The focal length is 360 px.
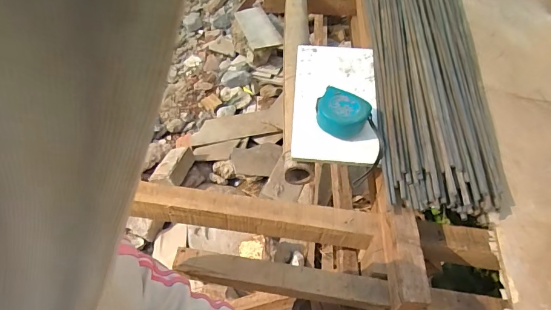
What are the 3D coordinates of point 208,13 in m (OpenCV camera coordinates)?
(-0.472, -0.997, 2.507)

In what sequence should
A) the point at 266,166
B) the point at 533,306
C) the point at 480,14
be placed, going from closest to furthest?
the point at 533,306 < the point at 480,14 < the point at 266,166

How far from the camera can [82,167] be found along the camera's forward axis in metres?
0.066

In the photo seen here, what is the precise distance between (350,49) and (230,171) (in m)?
0.989

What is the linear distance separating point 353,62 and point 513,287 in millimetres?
450

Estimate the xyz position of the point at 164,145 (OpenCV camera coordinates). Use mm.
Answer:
(-555, -50, 1773)

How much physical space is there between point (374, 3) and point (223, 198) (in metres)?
0.585

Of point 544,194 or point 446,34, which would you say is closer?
point 544,194

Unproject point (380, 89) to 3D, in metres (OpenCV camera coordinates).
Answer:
(0.185, -0.114, 0.624)

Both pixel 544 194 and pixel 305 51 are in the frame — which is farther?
pixel 305 51

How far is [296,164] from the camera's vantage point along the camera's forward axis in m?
0.544

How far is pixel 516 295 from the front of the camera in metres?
0.414

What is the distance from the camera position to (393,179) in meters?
0.503

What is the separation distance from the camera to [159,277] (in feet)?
1.329

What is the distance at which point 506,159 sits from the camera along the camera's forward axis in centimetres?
52.3

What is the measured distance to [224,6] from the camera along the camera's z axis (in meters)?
2.477

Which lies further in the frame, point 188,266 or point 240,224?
point 240,224

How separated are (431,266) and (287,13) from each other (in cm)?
60.4

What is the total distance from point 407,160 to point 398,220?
8.8 cm

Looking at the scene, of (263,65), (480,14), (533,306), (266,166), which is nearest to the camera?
(533,306)

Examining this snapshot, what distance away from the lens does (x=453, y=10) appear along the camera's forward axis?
769 mm

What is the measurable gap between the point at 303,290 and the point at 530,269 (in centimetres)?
28.0

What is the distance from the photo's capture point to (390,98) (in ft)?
1.946
